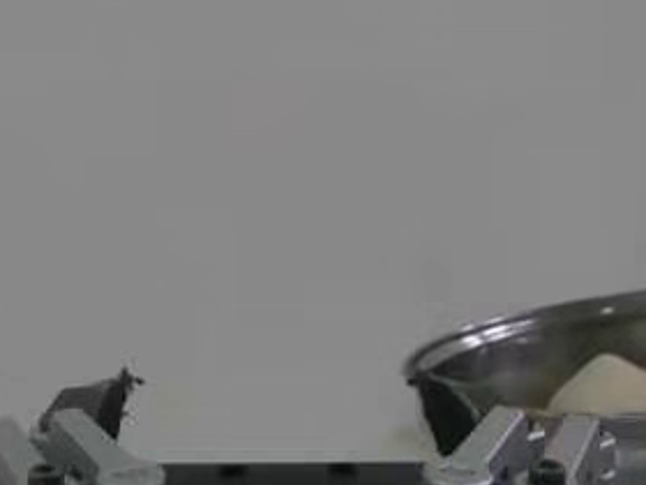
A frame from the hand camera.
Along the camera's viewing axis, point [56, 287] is 62 centimeters out.
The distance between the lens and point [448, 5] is 69 centimeters.
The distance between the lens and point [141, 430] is 64 centimeters.
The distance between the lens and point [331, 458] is 67 centimeters.
